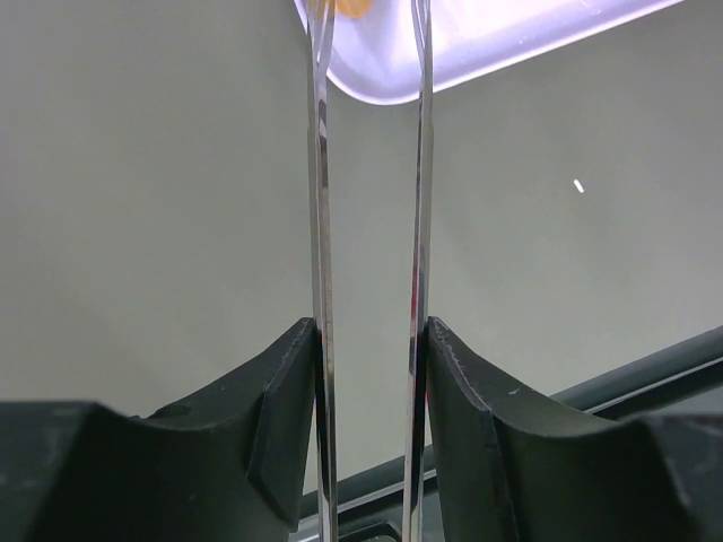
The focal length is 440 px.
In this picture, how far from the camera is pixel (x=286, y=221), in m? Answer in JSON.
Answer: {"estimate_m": 0.239}
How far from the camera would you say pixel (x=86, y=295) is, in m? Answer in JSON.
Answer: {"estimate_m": 0.262}
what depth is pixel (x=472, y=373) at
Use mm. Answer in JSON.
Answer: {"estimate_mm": 95}
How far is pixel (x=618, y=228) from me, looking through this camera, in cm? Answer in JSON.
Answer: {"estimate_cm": 23.4}
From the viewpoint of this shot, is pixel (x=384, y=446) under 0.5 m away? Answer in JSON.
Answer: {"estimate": true}
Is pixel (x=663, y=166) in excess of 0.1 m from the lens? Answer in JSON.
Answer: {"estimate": true}
